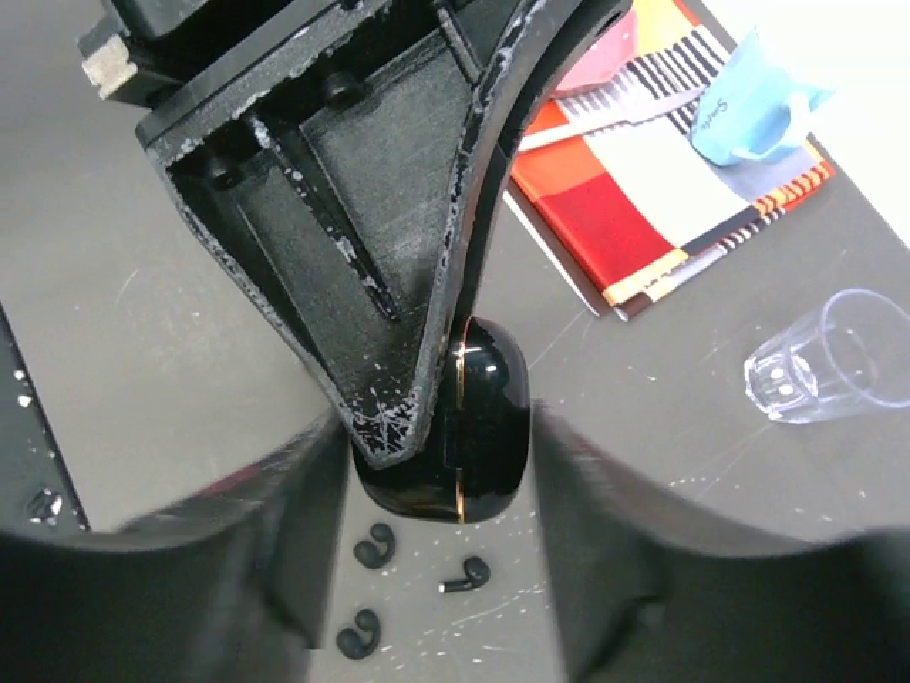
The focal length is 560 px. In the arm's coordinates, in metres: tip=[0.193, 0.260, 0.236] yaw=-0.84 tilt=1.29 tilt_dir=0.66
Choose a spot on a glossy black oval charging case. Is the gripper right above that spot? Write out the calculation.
Glossy black oval charging case: pixel (462, 480)
Going straight down, the gripper lands at: (441, 421)
Offset right in the picture ≈ 0.003 m
Offset up in the picture ≈ -0.018 m
Picture right, in the arm's axes = (cos(yaw), sin(yaw)) = (cos(-0.84), sin(-0.84)) = (0.667, -0.745)
Picture up, in the arm's axes = (-sin(yaw), cos(yaw)) = (0.745, 0.667)
Move = offset right × picture right + offset up × picture up = 0.003 × (0.667, -0.745) + (-0.018) × (0.745, 0.667) = (-0.011, -0.014) m
New position = tip + move = (0.193, 0.260) + (-0.011, -0.014) = (0.182, 0.246) m
Length of the move = √((-0.011)² + (-0.014)²) = 0.018 m
Lined up (within 0.02 m)? 0.018 < 0.02, so yes
